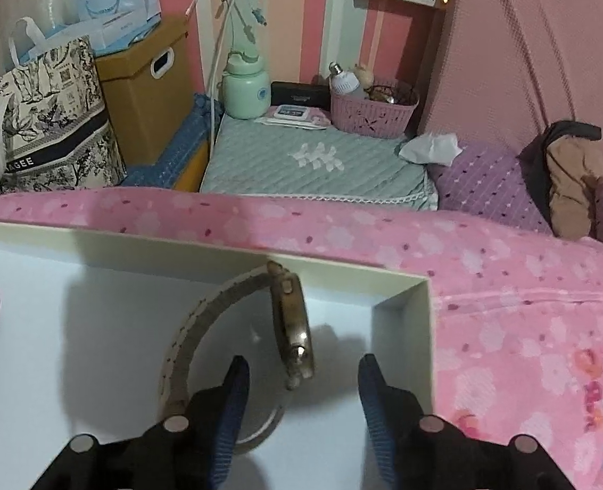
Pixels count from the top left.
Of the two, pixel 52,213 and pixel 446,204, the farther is pixel 446,204.
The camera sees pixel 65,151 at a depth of 15.7 in.
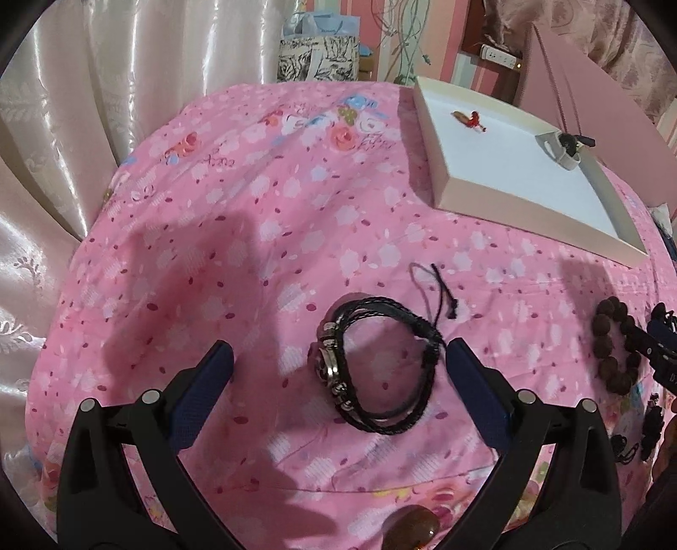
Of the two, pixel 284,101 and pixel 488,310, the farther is pixel 284,101.
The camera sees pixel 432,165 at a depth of 7.7 in.
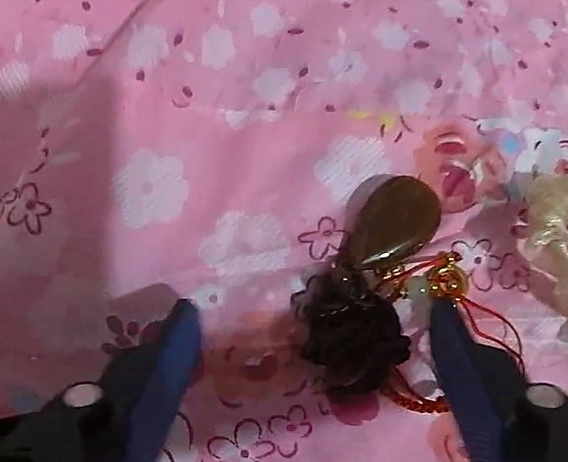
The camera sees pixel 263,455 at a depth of 4.8 in.
